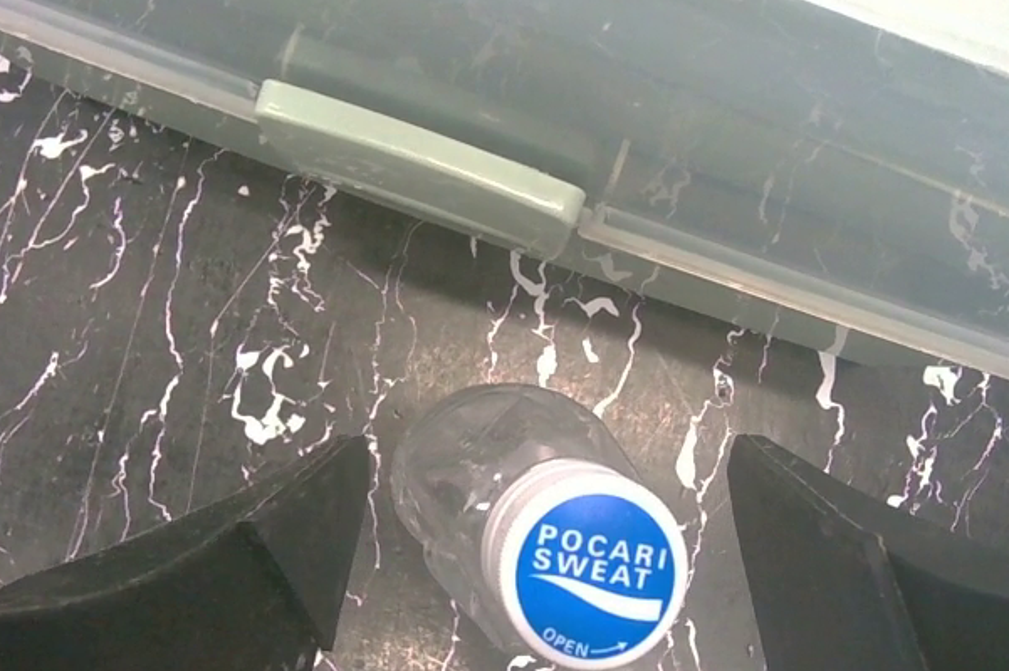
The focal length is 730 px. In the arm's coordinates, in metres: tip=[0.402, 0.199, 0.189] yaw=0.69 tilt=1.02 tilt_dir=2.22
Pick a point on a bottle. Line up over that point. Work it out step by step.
Bottle: pixel (553, 540)
Spot straight below the gripper: (547, 449)
Error right in the image ≈ -0.001 m
Error up in the image ≈ -0.014 m
Image right, in the arm's axes = (cos(yaw), sin(yaw)) = (cos(0.69), sin(0.69)) = (0.771, 0.637)
Image up, in the arm's axes = (-sin(yaw), cos(yaw)) = (-0.637, 0.771)
Move = error right × image right + error up × image up = -0.001 × (0.771, 0.637) + (-0.014) × (-0.637, 0.771) = (0.008, -0.011) m
Target = tip + move = (0.402, 0.199) + (0.008, -0.011) = (0.410, 0.188) m
Length of the move = √(0.008² + (-0.011)²) = 0.014 m
Lined up already (within 0.02 m)? 0.014 < 0.02, so yes
